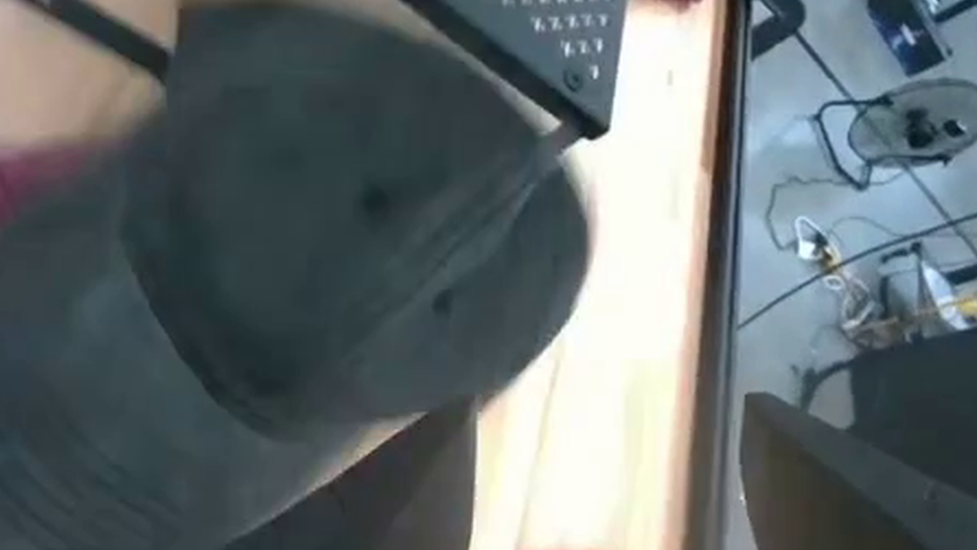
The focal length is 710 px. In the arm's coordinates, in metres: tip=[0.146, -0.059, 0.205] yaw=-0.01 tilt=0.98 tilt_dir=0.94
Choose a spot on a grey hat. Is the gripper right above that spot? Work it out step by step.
Grey hat: at (296, 275)
Going straight down, the gripper lands at: (195, 513)
Gap right in the image ≈ 0.006 m
Gap up in the image ≈ 0.080 m
Image right, in the arm's axes = (cos(yaw), sin(yaw)) = (cos(-0.01), sin(-0.01)) = (1.000, -0.010)
Image up, in the arm's axes = (-sin(yaw), cos(yaw)) = (0.010, 1.000)
Move = gap right × image right + gap up × image up = 0.006 × (1.000, -0.010) + 0.080 × (0.010, 1.000) = (0.007, 0.080) m
Goal = tip + move = (0.146, -0.059) + (0.007, 0.080) = (0.153, 0.021) m
Length of the move = √(0.007² + 0.080²) = 0.080 m
Lined up (within 0.02 m)? 0.080 ≥ 0.02, so no
